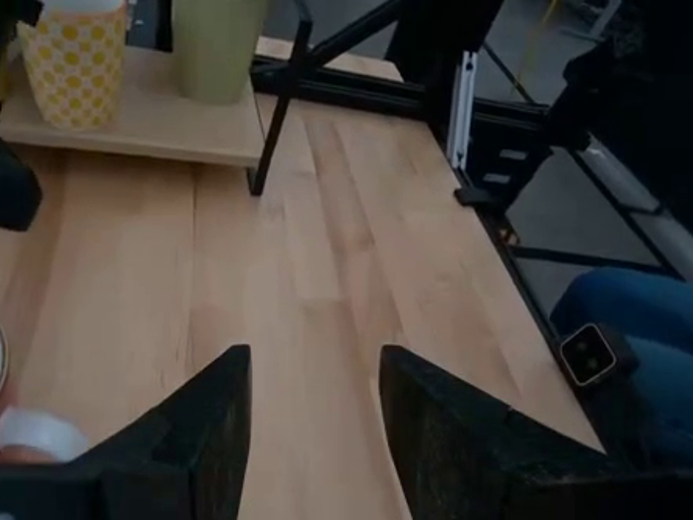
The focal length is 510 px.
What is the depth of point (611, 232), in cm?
232.8
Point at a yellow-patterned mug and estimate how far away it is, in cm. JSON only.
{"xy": [73, 45], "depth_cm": 38.9}
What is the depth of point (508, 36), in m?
3.319
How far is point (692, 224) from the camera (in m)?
2.326
